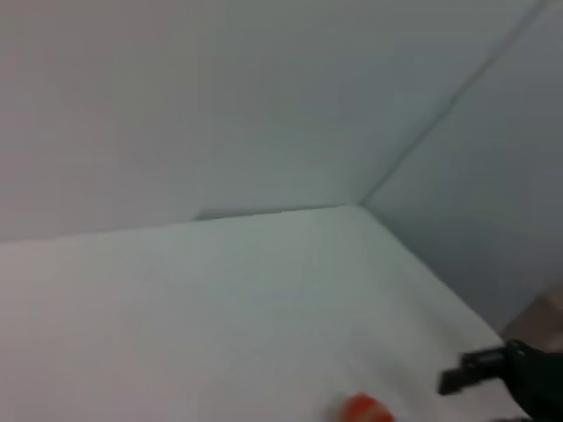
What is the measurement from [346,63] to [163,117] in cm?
20.1

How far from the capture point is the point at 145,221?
0.49 meters

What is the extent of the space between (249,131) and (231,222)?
12.8cm

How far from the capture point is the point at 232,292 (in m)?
0.49

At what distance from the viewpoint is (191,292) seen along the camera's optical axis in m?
0.46

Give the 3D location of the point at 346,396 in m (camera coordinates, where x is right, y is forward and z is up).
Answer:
(0.061, 0.466, -0.159)

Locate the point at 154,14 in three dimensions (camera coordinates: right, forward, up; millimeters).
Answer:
(-74, 331, 122)

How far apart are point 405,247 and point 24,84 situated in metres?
0.62

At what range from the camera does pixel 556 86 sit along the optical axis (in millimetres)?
752

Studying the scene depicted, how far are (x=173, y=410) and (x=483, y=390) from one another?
1.286 ft

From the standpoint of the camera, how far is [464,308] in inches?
29.78

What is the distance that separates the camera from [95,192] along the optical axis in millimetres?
417

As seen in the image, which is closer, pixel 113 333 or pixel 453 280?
pixel 113 333

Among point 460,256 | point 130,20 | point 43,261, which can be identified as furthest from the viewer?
point 460,256

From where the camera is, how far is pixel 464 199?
82.5cm

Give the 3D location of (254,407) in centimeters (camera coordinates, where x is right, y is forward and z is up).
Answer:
(-1.6, 40.0, -14.4)

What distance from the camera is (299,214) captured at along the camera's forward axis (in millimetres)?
700

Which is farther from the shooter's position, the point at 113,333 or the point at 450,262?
the point at 450,262

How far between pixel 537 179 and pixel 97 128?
2.138 ft

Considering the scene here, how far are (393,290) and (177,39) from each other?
0.44m

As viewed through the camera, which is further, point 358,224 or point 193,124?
point 358,224

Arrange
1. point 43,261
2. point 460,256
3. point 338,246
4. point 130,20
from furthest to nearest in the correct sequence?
point 460,256, point 338,246, point 43,261, point 130,20

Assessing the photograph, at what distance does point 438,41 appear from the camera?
0.61 metres
